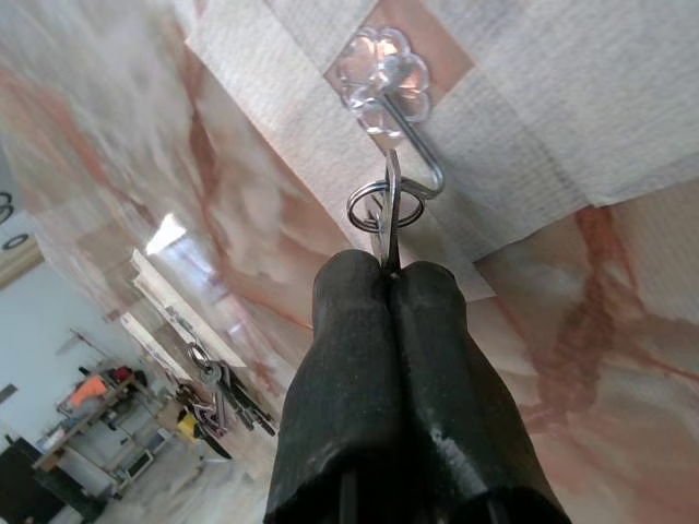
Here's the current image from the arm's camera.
Q1. i need the depth for the point at 323,130
A. 0.23 metres
B. 0.11 metres
A1. B.

Q2. i need the depth for the point at 366,273
A. 0.19 metres
B. 0.10 metres
A2. B.

Q3. i need the depth for the point at 397,406
A. 0.04 metres
B. 0.06 metres
A3. B.

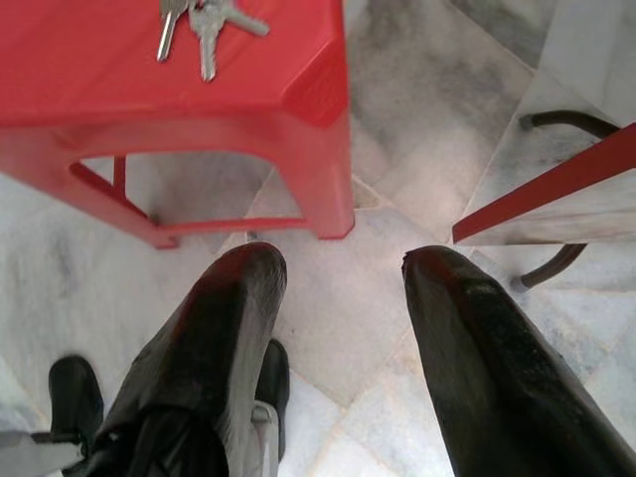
Q4. i need the depth for the point at 18,176
A. 0.31 metres
B. 0.14 metres
A4. A.

Q5. i need the depth for the point at 614,42
A. 0.16 metres
B. 0.43 metres
C. 0.27 metres
D. 0.69 metres
A5. D.

Q6. i need the depth for the point at 177,27
A. 0.42 metres
B. 0.13 metres
C. 0.23 metres
A6. C.

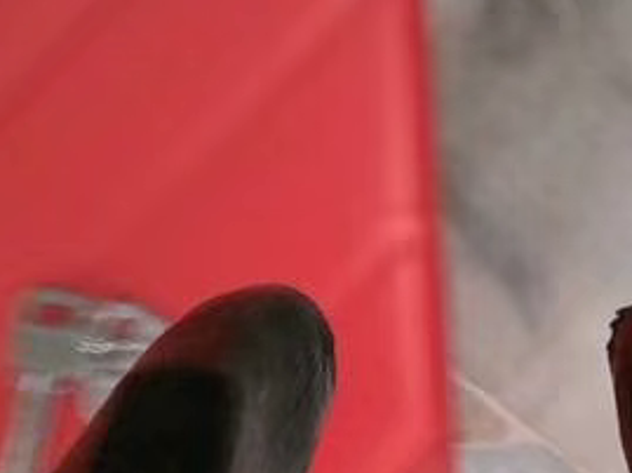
Q7. i need the depth for the point at 494,116
A. 1.47 metres
B. 0.70 metres
A7. B.

Q8. i need the depth for the point at 316,358
A. 0.07 metres
B. 0.05 metres
C. 0.10 metres
D. 0.14 metres
A8. C.

Q9. i need the depth for the point at 623,71
A. 0.70 metres
B. 1.24 metres
C. 2.22 metres
A9. A.

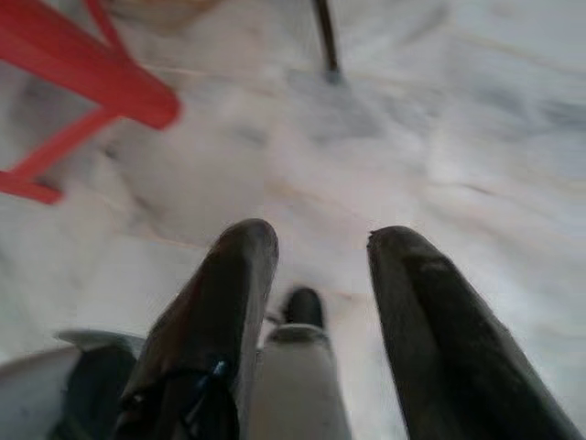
Q10. i need the depth for the point at 433,104
A. 0.39 metres
B. 1.43 metres
C. 0.92 metres
D. 0.60 metres
A10. D.

Q11. i need the depth for the point at 520,260
A. 0.27 metres
B. 1.24 metres
C. 0.58 metres
A11. C.

Q12. i need the depth for the point at 349,112
A. 0.28 metres
B. 0.62 metres
C. 0.42 metres
D. 0.91 metres
A12. B.

